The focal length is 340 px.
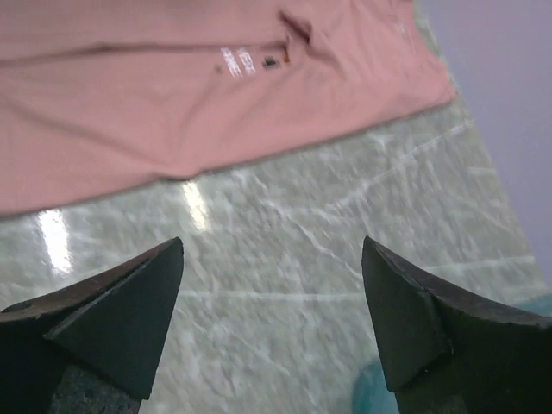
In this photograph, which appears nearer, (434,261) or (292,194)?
(292,194)

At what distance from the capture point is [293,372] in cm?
38.2

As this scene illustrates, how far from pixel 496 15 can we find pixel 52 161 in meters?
0.617

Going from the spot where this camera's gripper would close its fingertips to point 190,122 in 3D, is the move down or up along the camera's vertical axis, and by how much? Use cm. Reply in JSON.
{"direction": "up", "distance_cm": 11.9}

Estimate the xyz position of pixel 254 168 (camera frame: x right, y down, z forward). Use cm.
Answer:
(-3.6, -4.6, 42.4)

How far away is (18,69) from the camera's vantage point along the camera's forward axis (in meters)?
0.368

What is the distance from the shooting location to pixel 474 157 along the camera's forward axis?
21.45 inches

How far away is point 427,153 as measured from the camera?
1.693 feet

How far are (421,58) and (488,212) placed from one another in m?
0.274

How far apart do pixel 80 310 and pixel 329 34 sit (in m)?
0.533

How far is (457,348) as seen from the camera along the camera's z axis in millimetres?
67

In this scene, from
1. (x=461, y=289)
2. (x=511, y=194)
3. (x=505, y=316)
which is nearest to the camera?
(x=505, y=316)

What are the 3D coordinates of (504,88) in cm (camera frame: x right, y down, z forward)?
(33.6, -17.7, 50.9)

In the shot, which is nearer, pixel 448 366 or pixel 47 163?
pixel 448 366

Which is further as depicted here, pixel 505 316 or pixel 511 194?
pixel 511 194

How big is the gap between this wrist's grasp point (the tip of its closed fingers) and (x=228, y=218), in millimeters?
256

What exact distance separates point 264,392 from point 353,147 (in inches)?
12.97

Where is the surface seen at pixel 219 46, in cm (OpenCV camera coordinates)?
(-8.3, -21.0, 44.5)

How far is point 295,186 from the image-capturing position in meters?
0.436

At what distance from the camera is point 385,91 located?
0.517 m

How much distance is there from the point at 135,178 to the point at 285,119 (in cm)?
20.1

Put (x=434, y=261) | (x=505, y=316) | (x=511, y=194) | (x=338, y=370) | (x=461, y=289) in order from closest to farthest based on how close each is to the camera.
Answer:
(x=505, y=316), (x=461, y=289), (x=338, y=370), (x=434, y=261), (x=511, y=194)

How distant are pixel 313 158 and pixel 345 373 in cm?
27.0

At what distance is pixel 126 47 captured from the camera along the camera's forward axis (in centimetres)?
40.9

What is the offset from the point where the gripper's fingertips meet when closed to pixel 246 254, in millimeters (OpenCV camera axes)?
(-37, 39, 247)

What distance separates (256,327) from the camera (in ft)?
1.250

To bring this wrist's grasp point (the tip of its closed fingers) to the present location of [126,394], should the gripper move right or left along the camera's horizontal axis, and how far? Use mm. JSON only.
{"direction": "left", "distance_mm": 40}
